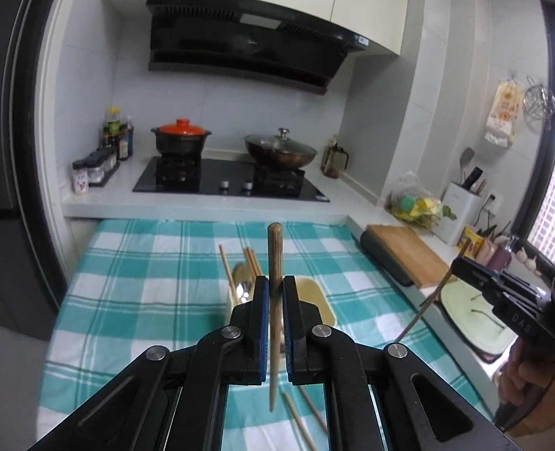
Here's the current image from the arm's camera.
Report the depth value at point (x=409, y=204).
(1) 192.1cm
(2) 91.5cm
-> 2
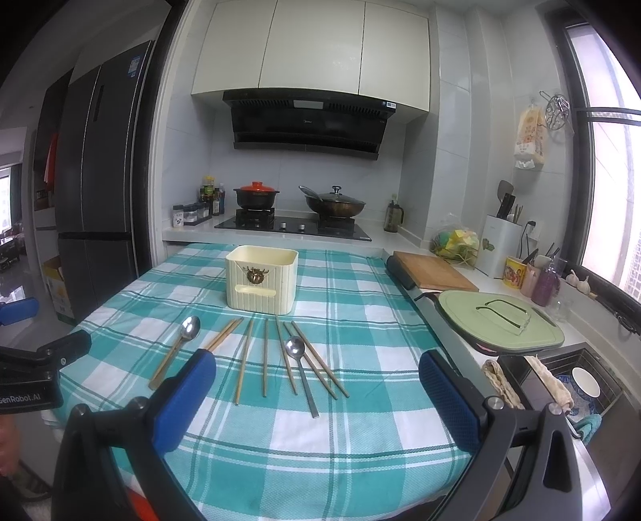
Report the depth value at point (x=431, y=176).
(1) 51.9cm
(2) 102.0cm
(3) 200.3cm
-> 2
